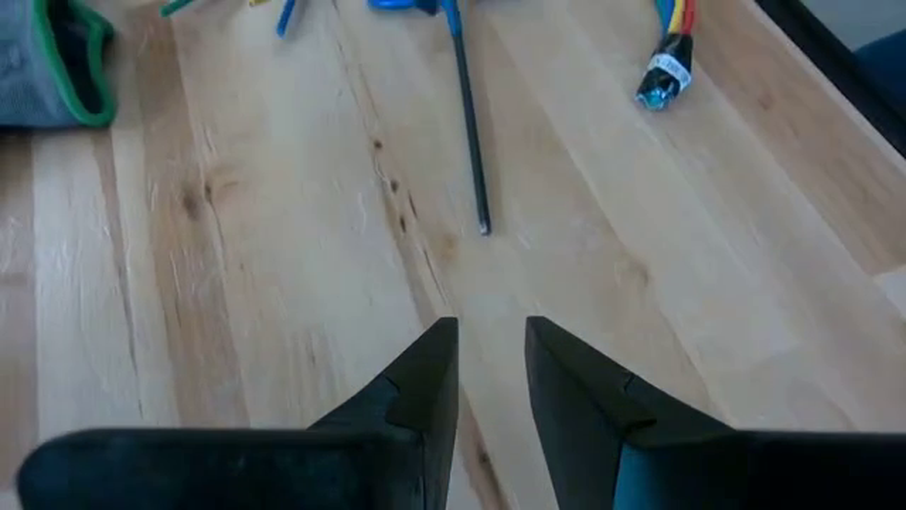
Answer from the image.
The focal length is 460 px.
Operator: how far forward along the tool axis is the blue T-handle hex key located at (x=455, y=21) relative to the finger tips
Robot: ~0.191 m
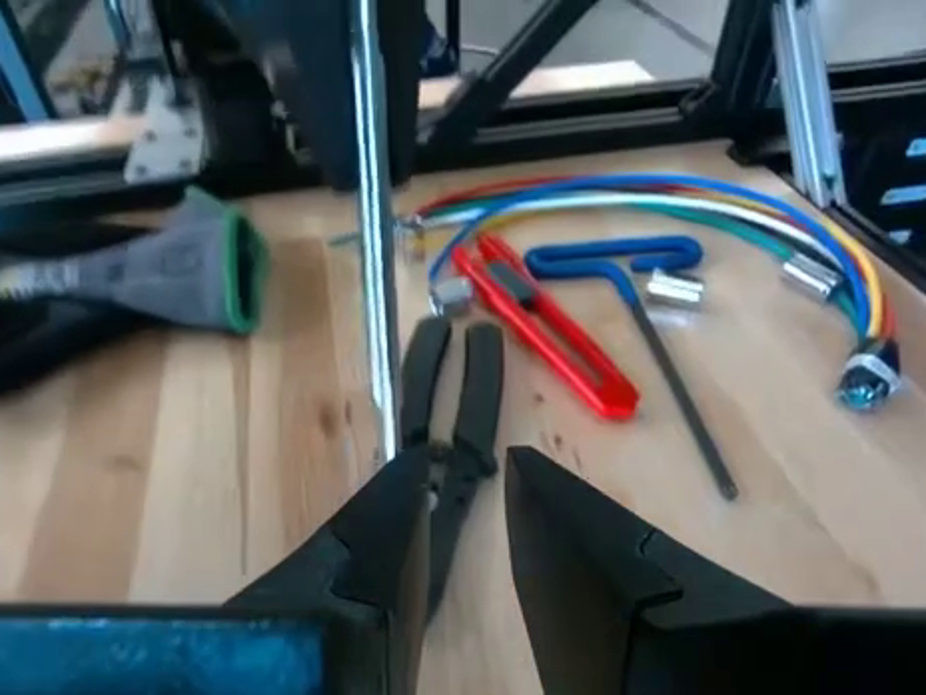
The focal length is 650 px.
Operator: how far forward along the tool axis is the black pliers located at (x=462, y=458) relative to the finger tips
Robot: ~0.143 m
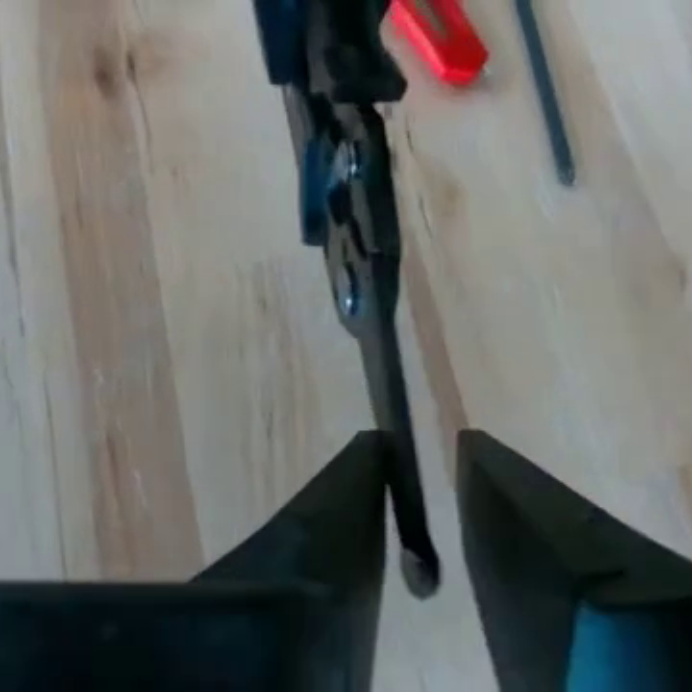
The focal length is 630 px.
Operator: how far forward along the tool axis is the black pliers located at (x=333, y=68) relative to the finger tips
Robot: ~0.012 m
